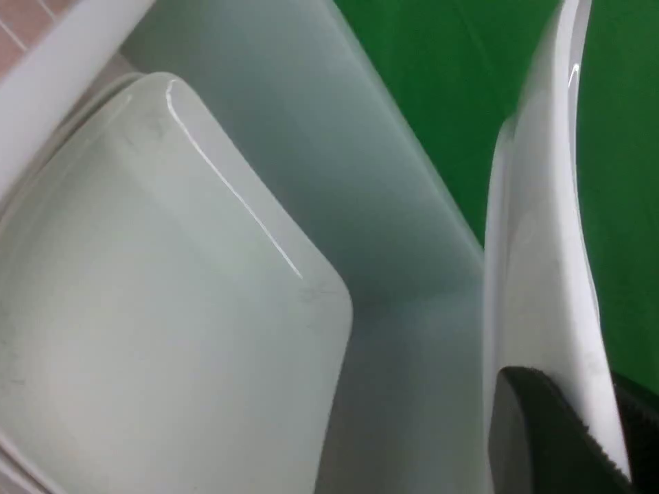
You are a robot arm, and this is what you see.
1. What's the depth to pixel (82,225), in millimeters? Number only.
314
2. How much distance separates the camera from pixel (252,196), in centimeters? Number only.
41.9
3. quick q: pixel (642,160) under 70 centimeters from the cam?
Yes.
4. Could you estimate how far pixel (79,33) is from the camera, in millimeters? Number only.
221
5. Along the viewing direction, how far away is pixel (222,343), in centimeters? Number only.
38.1
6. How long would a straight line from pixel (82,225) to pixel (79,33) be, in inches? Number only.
4.7
